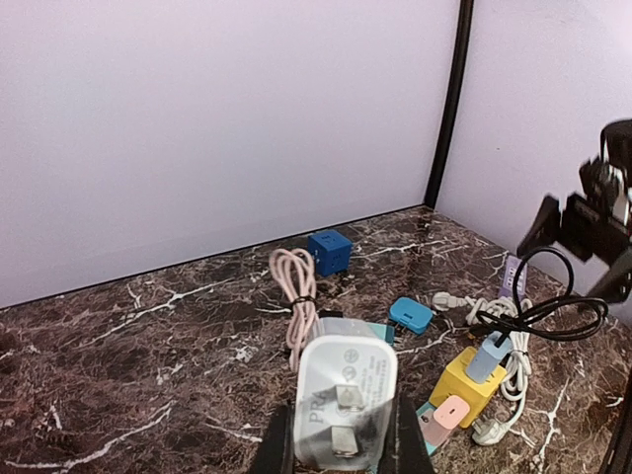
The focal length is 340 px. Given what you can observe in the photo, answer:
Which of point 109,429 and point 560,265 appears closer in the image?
point 109,429

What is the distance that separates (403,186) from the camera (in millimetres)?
938

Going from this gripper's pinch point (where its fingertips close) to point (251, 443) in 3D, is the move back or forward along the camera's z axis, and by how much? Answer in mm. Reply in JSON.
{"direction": "forward", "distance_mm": 226}

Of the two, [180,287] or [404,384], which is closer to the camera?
[404,384]

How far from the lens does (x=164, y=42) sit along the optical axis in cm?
43.6

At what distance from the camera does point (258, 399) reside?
37.3 cm

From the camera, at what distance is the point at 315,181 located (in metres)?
0.741

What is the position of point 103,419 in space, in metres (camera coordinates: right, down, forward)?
(-0.240, 0.211, 0.307)

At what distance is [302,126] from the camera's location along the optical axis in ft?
2.160

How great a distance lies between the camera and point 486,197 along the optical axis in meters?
0.883

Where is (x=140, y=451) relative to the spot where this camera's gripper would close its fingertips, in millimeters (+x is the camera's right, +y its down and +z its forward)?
(-183, 176, 193)

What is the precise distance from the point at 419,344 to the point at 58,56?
2.262 ft

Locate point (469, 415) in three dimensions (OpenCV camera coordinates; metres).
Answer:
(0.177, 0.194, 0.309)

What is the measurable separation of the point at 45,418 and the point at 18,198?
1.089 ft

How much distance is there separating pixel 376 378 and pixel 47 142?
0.548 metres

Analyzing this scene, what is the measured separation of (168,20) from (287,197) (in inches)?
16.76

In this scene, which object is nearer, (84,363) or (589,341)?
(84,363)

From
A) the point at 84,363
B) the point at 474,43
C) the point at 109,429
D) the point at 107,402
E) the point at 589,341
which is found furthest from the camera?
the point at 474,43

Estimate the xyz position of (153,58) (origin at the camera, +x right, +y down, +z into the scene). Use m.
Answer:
(-0.240, -0.279, 0.439)

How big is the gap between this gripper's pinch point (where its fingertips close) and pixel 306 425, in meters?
0.009

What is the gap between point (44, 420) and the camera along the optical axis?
0.918 feet

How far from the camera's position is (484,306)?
49.2cm

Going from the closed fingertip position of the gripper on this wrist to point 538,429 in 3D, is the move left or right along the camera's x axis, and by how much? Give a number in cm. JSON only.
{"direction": "right", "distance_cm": 30.7}

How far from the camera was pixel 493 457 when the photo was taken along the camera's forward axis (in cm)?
30.5

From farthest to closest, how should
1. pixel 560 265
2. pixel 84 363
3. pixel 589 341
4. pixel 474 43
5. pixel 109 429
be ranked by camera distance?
pixel 474 43 > pixel 560 265 > pixel 589 341 > pixel 84 363 > pixel 109 429

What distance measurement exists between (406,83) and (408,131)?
0.441 feet

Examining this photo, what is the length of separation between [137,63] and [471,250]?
2.600 ft
